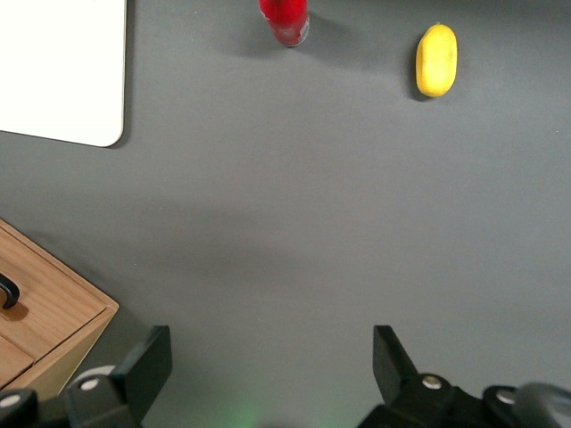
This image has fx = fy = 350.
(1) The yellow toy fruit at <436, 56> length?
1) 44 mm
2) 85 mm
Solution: 2
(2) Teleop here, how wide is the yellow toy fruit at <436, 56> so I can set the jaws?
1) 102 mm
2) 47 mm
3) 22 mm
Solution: 2
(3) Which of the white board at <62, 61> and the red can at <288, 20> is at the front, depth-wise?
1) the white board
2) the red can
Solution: 2
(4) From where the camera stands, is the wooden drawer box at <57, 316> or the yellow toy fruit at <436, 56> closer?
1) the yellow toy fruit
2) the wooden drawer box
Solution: 1
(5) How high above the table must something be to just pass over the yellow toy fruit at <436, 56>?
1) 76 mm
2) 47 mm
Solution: 2
